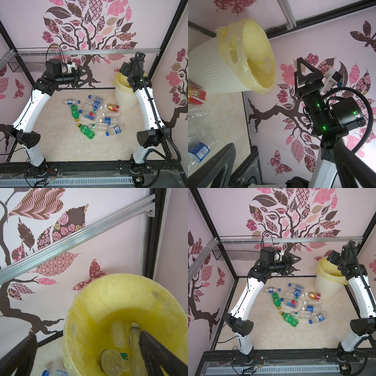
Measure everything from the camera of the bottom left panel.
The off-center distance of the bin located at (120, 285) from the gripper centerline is 11.4 cm right.
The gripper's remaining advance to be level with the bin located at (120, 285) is 23.9 cm.
